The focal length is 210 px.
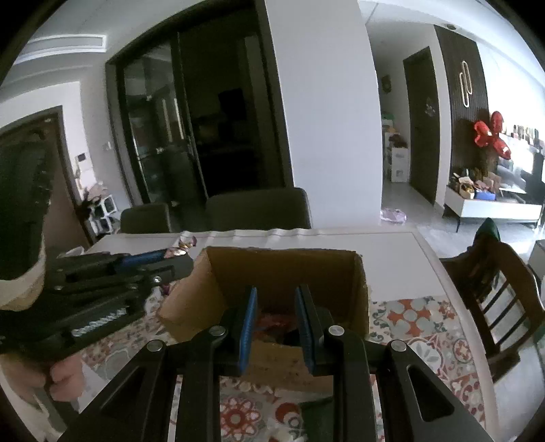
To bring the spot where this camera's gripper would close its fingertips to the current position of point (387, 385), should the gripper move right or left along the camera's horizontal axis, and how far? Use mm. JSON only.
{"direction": "right", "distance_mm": 39}

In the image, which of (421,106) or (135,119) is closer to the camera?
(135,119)

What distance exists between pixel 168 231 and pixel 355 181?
112.4 cm

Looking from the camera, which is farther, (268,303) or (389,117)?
(389,117)

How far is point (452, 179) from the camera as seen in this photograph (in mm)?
1635

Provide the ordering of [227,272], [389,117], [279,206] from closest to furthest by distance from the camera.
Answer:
[227,272], [279,206], [389,117]

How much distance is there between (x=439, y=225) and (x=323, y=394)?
7.675 feet

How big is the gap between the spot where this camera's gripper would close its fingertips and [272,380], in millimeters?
174

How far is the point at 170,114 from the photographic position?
4.331 ft

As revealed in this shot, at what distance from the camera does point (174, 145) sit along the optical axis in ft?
4.786

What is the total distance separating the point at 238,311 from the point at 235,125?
1.575 m

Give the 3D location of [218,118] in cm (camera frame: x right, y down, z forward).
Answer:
(-42.8, -87.1, 136.3)

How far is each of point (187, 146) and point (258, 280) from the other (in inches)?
59.05

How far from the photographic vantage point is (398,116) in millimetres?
2747

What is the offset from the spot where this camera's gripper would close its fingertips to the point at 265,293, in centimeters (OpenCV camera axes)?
(-1.9, 6.2, 20.5)

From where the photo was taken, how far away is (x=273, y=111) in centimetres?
116.1

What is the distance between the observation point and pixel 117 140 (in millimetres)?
1368

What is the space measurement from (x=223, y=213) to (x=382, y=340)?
2.000ft

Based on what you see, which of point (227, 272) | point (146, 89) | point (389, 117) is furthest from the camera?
point (389, 117)

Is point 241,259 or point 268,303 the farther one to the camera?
point 268,303

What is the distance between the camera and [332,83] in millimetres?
974

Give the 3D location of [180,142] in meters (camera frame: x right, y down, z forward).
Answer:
(-0.758, -0.733, 1.437)

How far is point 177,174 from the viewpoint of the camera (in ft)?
5.236

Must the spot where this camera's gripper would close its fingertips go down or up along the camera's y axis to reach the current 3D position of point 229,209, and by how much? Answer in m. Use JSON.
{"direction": "up", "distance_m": 0.121}

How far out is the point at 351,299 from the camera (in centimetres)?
28.5

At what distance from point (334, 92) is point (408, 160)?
2493 mm

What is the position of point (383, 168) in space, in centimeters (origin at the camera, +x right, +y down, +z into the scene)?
(177.7, -107.8, 302.3)
